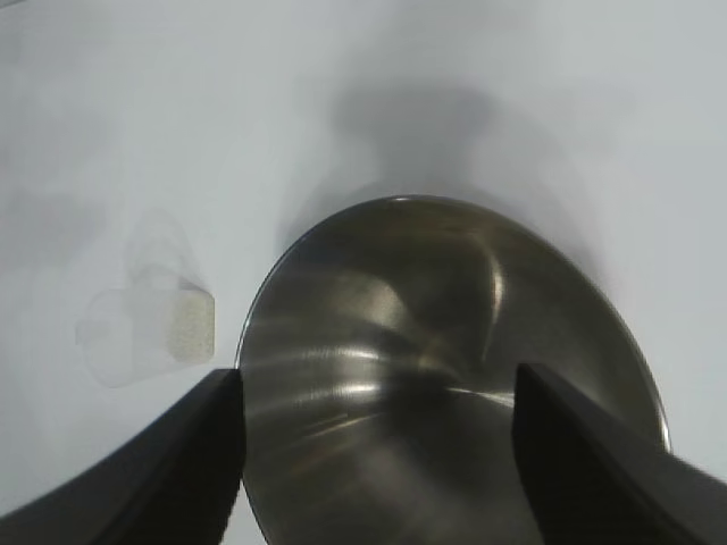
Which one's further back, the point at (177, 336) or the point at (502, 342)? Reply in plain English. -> The farther one is the point at (177, 336).
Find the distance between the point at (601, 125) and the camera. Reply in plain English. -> Somewhere near 12.0 inches.
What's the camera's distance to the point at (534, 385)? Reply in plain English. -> It's roughly 4.2 inches from the lens.
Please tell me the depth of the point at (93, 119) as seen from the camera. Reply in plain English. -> Estimated at 20.2 inches.
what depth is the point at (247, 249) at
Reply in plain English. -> 16.5 inches, roughly.
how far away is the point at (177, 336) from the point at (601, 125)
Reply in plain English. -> That's roughly 12.4 inches.
